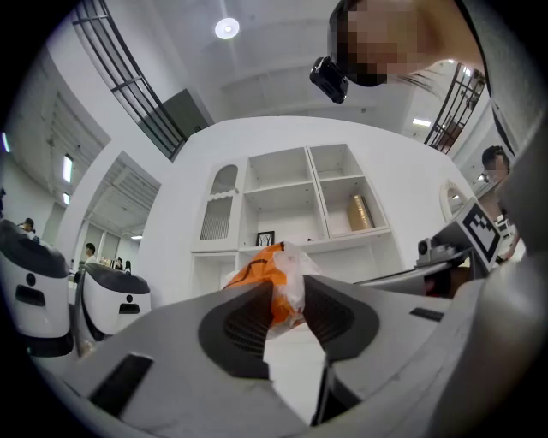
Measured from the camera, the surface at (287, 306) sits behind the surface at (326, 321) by 2.3 cm.
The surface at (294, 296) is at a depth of 10.1 cm.
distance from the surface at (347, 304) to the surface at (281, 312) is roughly 6.5 cm
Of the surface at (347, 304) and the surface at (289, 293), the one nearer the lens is the surface at (347, 304).
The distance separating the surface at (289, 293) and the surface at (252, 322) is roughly 3.9 cm.
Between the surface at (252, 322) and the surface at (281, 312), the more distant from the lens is the surface at (281, 312).
